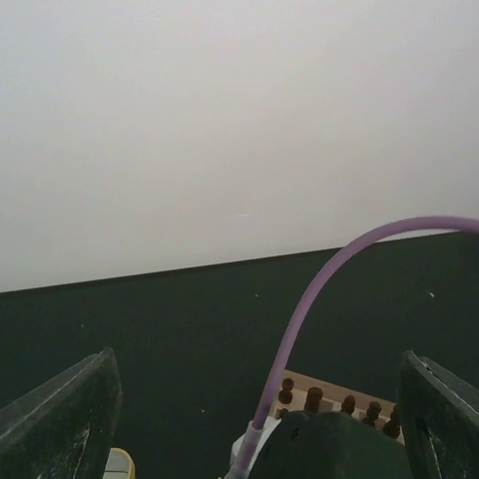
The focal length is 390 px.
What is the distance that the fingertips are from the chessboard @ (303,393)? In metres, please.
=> about 0.403m
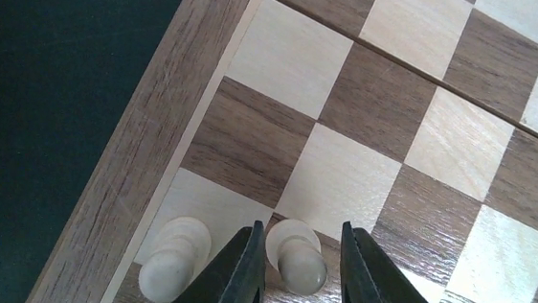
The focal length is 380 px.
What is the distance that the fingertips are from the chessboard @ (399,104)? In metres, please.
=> about 0.053m
